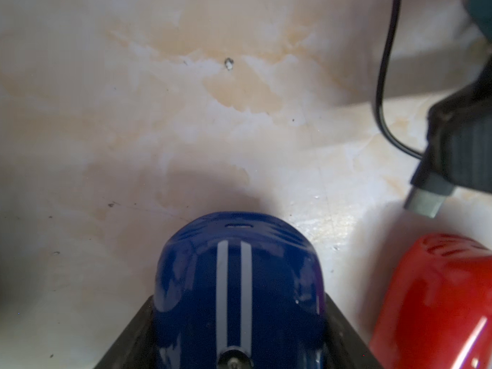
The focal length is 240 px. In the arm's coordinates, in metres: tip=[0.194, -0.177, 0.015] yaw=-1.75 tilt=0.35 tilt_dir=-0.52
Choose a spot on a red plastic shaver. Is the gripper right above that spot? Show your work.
Red plastic shaver: at (467, 304)
Spot straight below the gripper: (233, 312)
Offset right in the image: about 0.076 m
Offset up in the image: about 0.012 m
Image right, in the arm's axes = (cos(yaw), sin(yaw)) = (cos(-1.75), sin(-1.75)) = (-0.178, -0.984)
Image up, in the arm's axes = (-sin(yaw), cos(yaw)) = (0.984, -0.178)
Move = offset right * image right + offset up * image up = 0.076 * (-0.178, -0.984) + 0.012 * (0.984, -0.178) = (-0.002, -0.077) m
Goal = tip + move = (0.194, -0.177) + (-0.002, -0.077) = (0.192, -0.254) m
Length of the move = sqrt((-0.002)^2 + (-0.077)^2) = 0.077 m
Lined up (within 0.02 m)? 0.077 >= 0.02, so no
